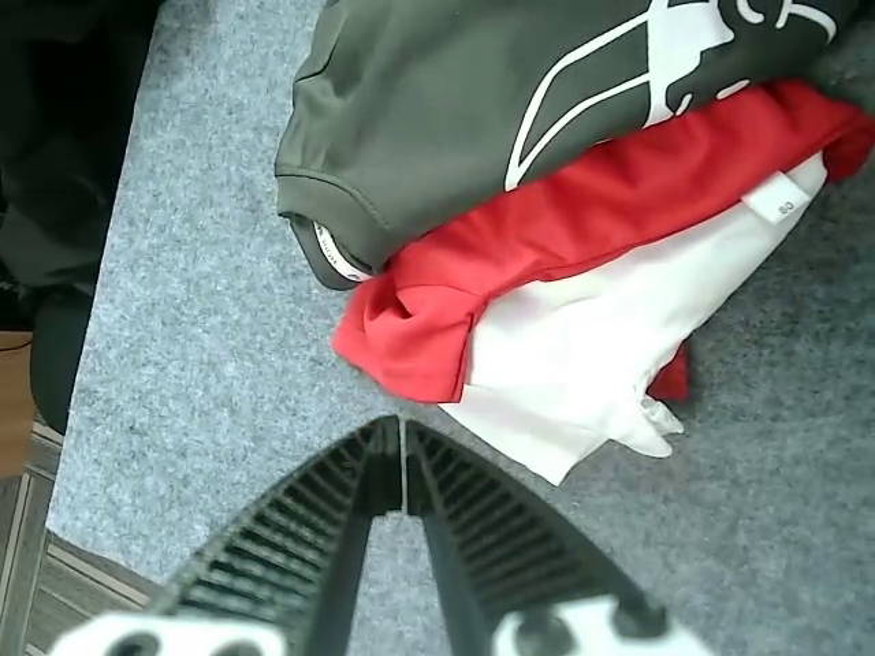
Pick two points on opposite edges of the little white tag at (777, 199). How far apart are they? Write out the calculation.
Physical size ≈ 1.5 cm
Edges: (765, 182), (789, 217)
Size in the image = √((789 − 765)² + (217 − 182)²) = 42 px
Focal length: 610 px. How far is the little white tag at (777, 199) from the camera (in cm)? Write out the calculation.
Depth = focal length × physical size / size in the image = 610 × 1.5 / 42 = 21.8 cm
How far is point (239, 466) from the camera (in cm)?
35.1
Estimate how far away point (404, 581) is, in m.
0.316
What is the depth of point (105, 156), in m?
0.469
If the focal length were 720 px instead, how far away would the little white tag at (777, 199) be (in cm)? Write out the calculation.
Depth = focal length × physical size / size in the image = 720 × 1.5 / 42 = 25.7 cm
